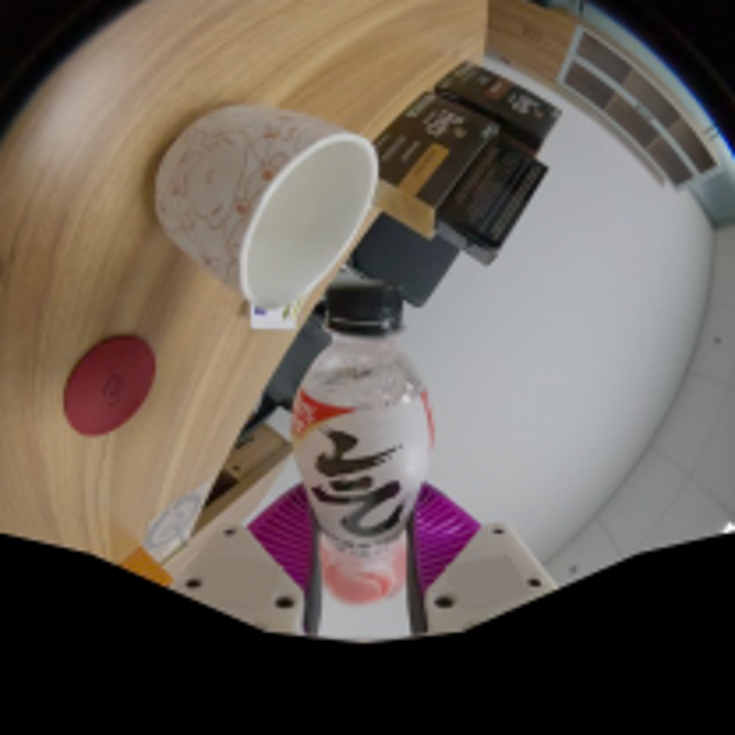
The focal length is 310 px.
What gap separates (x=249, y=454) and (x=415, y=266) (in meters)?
0.992

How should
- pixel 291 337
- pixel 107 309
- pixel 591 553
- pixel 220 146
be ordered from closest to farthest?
pixel 220 146
pixel 107 309
pixel 291 337
pixel 591 553

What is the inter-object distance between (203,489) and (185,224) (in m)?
0.535

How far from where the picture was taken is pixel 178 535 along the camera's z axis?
0.477 m

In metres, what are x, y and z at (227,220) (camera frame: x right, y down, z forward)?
(-0.046, -0.049, 0.087)

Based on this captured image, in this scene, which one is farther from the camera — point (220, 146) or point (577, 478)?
point (577, 478)

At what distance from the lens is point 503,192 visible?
248 mm

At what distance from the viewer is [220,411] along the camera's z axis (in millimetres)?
376

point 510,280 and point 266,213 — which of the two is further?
point 510,280

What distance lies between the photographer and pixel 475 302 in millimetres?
1433

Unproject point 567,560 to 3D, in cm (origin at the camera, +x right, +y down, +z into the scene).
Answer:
(135.2, 130.9, 142.0)

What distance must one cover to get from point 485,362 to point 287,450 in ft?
3.358

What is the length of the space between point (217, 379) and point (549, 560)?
2.323 metres

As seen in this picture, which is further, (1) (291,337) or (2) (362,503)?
(1) (291,337)

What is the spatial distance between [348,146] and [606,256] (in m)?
1.833

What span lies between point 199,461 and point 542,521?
1918 mm

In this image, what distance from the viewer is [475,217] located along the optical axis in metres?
0.257

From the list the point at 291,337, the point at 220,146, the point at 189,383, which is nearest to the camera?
the point at 220,146

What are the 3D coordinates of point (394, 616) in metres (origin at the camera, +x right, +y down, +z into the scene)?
(0.140, 1.288, 1.193)

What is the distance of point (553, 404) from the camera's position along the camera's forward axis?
1416 mm

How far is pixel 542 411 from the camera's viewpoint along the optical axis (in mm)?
1432

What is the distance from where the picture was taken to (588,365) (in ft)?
4.434

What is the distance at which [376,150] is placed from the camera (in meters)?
0.257
